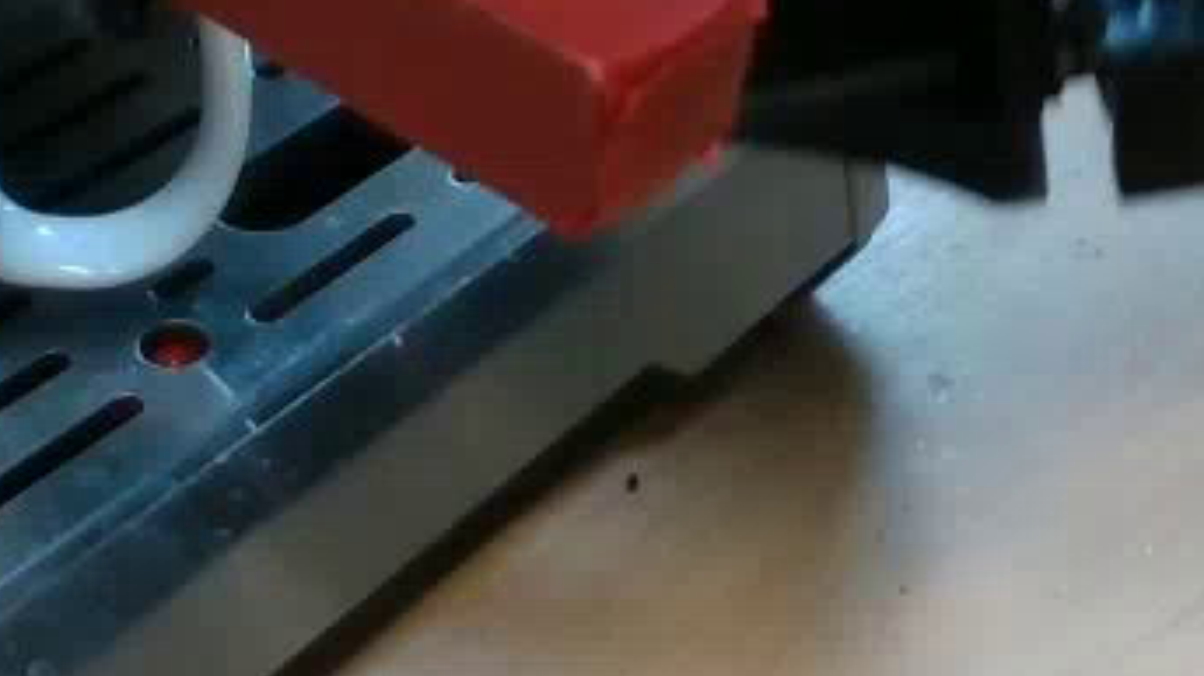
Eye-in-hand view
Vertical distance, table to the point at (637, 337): 3.1 cm
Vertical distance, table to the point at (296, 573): 3.6 cm
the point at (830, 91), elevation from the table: 12.7 cm
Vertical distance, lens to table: 27.4 cm
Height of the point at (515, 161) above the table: 18.3 cm
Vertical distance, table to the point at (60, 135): 5.7 cm
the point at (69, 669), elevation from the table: 4.9 cm
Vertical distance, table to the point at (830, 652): 0.0 cm
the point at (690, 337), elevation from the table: 2.3 cm
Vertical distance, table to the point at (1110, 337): 0.0 cm
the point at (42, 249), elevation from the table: 7.3 cm
